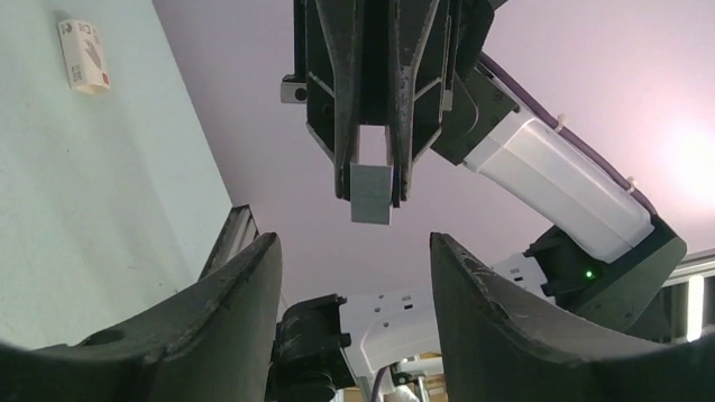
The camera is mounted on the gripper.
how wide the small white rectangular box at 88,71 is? 29 millimeters.
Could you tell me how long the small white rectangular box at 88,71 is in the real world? 58 millimeters.
